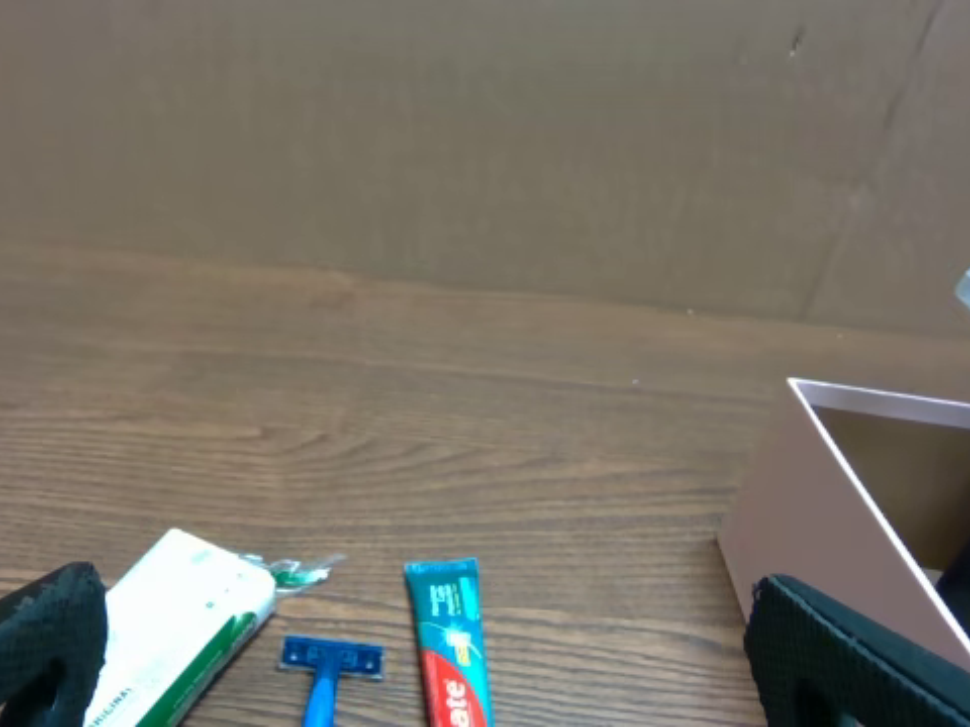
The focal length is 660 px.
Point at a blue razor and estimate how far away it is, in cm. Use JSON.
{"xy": [338, 659], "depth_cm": 26.0}
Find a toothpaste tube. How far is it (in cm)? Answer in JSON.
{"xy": [441, 582], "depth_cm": 30.0}
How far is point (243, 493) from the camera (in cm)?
34.9
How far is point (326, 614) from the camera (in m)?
0.29
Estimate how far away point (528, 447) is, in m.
0.41
